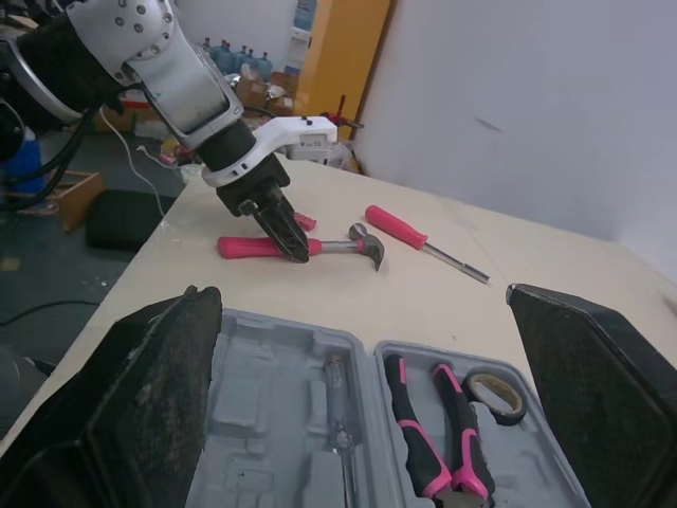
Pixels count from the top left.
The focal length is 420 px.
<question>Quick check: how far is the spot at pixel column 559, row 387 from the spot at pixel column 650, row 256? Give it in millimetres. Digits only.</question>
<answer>833</answer>
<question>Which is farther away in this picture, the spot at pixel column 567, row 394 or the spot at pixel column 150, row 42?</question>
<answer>spot at pixel column 150, row 42</answer>
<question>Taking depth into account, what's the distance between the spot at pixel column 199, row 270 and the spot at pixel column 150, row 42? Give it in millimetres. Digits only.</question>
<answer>170</answer>
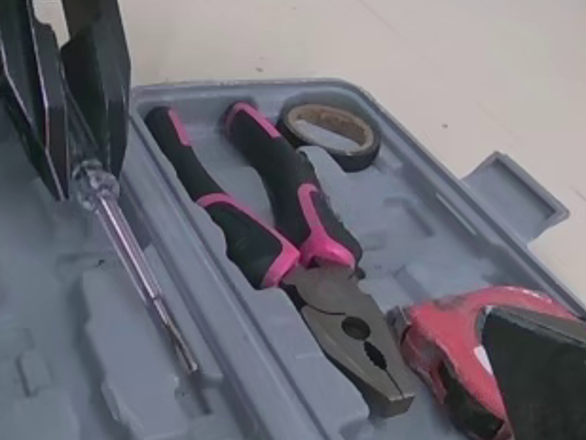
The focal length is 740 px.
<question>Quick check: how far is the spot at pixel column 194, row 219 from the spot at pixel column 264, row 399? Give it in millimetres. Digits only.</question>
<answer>75</answer>
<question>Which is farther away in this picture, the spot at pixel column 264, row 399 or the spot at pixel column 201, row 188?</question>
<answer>spot at pixel column 201, row 188</answer>
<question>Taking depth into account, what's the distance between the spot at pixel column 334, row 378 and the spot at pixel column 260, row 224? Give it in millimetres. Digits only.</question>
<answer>64</answer>
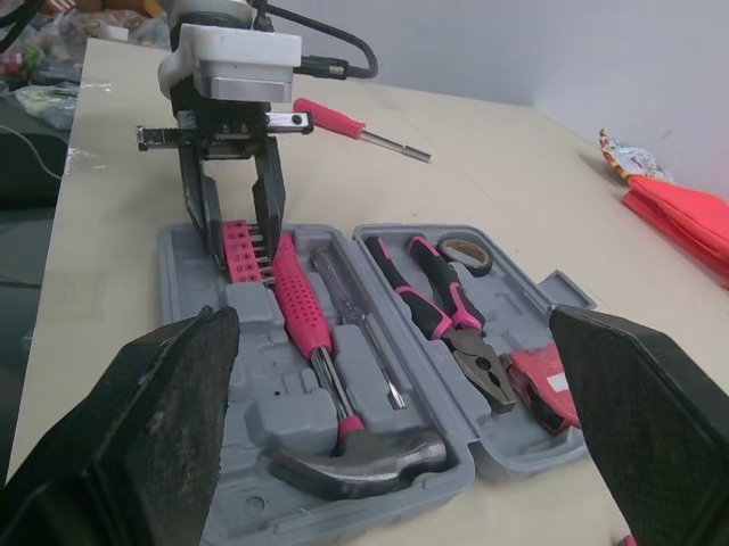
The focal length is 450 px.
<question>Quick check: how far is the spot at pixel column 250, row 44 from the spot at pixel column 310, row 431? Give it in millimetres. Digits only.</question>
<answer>166</answer>
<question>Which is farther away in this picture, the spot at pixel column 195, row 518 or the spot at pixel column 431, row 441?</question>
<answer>spot at pixel column 431, row 441</answer>
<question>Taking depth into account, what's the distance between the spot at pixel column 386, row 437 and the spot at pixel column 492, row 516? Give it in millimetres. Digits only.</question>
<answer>57</answer>
